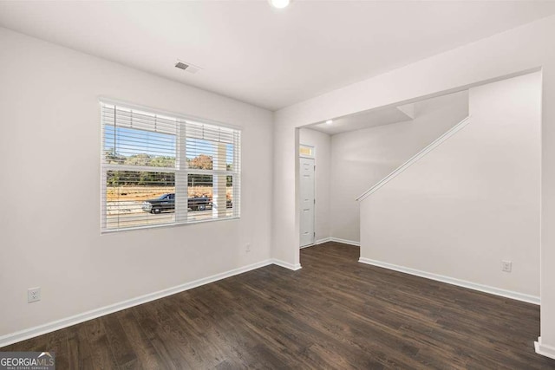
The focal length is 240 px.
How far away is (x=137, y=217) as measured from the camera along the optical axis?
279 centimetres

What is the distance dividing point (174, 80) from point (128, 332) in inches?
112

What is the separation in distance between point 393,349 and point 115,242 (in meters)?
2.91

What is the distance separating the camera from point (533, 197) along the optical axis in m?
2.86

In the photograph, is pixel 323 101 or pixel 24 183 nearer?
pixel 24 183

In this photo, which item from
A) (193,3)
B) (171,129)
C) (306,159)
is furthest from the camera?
(306,159)

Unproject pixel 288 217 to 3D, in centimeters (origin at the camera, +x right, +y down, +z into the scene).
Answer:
(18, 54, 405)

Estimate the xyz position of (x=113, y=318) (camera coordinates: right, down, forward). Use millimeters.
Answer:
(-1692, 1375, 2459)

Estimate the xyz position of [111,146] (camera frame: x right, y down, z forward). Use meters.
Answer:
(-1.82, -0.43, 2.62)

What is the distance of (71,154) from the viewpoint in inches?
93.0

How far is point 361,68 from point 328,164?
3.64 meters

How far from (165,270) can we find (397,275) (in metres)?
3.38

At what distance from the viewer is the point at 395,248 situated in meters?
3.96

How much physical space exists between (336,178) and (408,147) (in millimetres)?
1810

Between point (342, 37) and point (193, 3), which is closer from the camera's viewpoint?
point (193, 3)

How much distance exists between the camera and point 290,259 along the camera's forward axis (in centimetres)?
402

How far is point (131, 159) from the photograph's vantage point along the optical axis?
2744 millimetres

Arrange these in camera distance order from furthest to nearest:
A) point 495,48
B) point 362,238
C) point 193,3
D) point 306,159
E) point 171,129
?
point 306,159, point 362,238, point 171,129, point 495,48, point 193,3

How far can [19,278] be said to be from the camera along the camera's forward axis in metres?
2.12

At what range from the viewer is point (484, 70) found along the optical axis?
7.07 feet

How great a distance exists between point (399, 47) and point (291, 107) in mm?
1919

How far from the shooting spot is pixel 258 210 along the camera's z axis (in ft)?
13.4
